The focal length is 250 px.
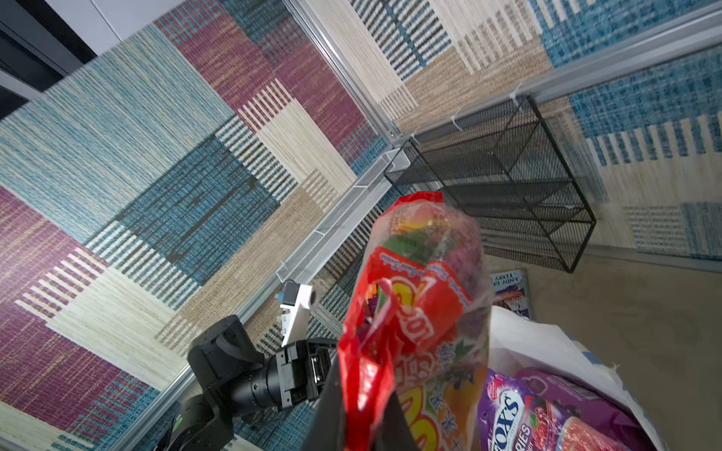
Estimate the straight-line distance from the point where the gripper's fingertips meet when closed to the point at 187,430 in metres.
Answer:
0.343

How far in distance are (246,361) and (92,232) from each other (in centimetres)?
44.3

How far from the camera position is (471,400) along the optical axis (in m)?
0.104

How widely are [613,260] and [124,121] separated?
1.031m

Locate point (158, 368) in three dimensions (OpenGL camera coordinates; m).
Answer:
(-0.443, -0.305, -0.566)

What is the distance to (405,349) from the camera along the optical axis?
8.3 centimetres

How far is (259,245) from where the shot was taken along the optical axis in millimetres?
644

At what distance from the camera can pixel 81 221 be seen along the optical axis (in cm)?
49.8

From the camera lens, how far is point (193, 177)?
0.575 meters

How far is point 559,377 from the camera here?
311mm

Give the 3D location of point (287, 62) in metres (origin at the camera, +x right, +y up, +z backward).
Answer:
(-0.179, 0.383, -0.650)

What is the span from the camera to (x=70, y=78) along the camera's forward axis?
0.481 metres

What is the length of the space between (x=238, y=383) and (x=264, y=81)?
23.88 inches

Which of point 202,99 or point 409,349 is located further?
point 202,99

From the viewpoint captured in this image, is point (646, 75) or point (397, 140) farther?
point (397, 140)

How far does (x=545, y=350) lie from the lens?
29.1 cm

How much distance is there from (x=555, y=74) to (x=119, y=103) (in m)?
0.781

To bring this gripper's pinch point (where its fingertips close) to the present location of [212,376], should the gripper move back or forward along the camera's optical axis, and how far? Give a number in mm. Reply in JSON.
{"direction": "forward", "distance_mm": 233}

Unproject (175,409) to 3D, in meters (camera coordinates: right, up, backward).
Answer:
(-0.415, -0.398, -0.578)

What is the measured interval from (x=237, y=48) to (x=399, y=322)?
2.386 ft

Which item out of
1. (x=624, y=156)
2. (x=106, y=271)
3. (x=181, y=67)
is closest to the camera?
(x=624, y=156)

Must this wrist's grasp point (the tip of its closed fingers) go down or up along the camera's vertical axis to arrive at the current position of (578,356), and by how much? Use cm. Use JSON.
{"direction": "down", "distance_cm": 7.3}

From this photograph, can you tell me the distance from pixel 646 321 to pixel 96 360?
1.022 meters

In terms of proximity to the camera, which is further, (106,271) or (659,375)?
(106,271)

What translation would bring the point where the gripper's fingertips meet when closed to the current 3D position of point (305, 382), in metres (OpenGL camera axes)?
(-0.064, -0.139, -0.227)

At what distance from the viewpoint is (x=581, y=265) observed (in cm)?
55.1

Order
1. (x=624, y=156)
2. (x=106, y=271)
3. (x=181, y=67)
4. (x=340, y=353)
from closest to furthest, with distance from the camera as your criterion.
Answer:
(x=340, y=353), (x=624, y=156), (x=106, y=271), (x=181, y=67)
